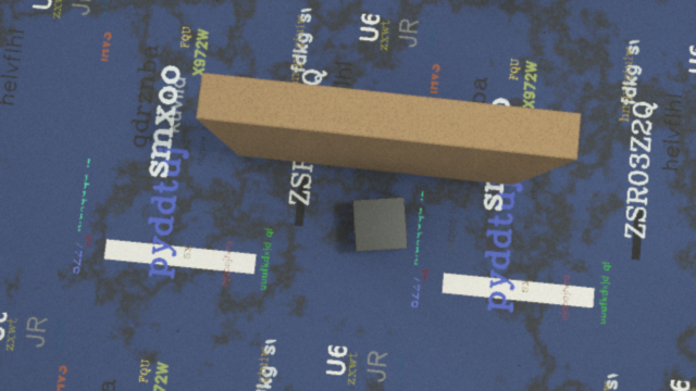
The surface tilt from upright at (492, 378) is 90 deg.
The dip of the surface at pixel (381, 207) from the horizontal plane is 0 deg.
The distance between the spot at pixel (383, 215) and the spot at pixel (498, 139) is 13.7 cm.
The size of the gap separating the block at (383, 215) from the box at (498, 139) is 2.3 cm.
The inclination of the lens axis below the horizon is 85 deg.
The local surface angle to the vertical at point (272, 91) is 90 deg.
